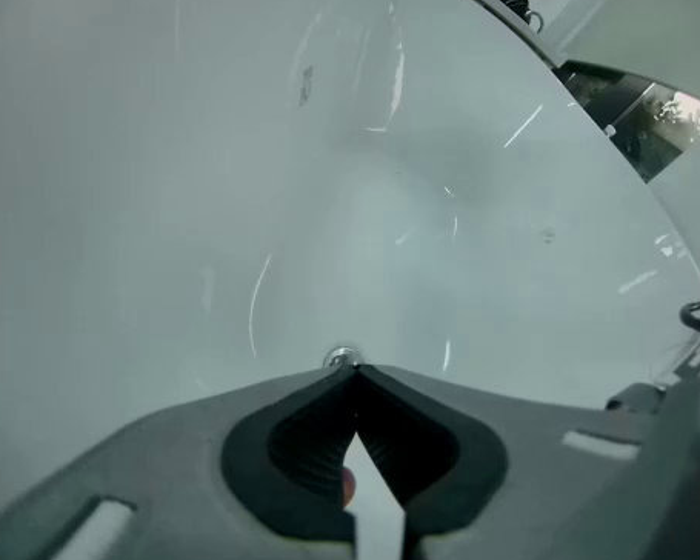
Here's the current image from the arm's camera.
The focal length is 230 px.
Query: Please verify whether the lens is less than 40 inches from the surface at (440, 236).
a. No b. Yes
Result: b
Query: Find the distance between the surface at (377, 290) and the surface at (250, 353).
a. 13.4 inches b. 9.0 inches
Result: b
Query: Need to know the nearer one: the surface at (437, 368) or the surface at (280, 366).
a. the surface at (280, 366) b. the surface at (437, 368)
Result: a
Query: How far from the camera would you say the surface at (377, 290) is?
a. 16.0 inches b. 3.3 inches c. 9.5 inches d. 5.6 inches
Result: a
